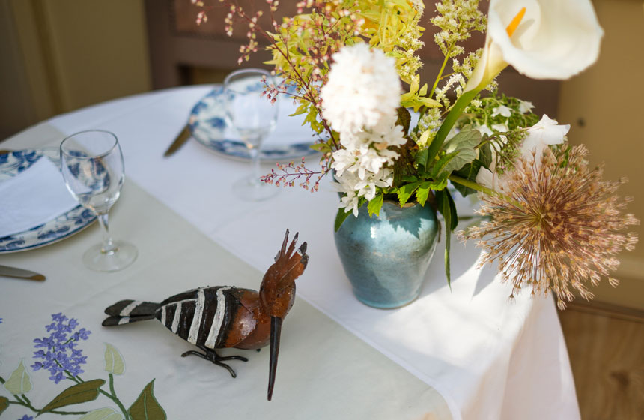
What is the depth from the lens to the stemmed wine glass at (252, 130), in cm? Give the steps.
Edge pixels: (248, 68), (260, 200)
Physical size parallel to the image plane ≈ 23.9 cm
Size in pixels = √((260 - 248)² + (200 - 68)²) = 133 px
Focal length ≈ 560 px
Depth = focal length · physical size / size in pixels = 560 · 23.9 / 133 = 100.6 cm
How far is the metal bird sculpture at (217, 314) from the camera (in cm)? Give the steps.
Edge pixels: (104, 309), (274, 386)
Physical size parallel to the image plane ≈ 22.3 cm
Size in pixels = √((274 - 104)² + (386 - 309)²) = 187 px
Depth = focal length · physical size / size in pixels = 560 · 22.3 / 187 = 66.8 cm
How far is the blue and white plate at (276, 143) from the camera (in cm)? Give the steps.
Edge pixels: (188, 117), (314, 138)
Physical size parallel to the image plane ≈ 26.9 cm
Size in pixels = √((314 - 188)² + (138 - 117)²) = 128 px
Depth = focal length · physical size / size in pixels = 560 · 26.9 / 128 = 117.7 cm
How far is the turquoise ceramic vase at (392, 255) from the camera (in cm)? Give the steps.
Edge pixels: (387, 200), (387, 309)
Physical size parallel to the image plane ≈ 14.1 cm
Size in pixels = 309 - 200 = 109 px
Depth = focal length · physical size / size in pixels = 560 · 14.1 / 109 = 72.4 cm
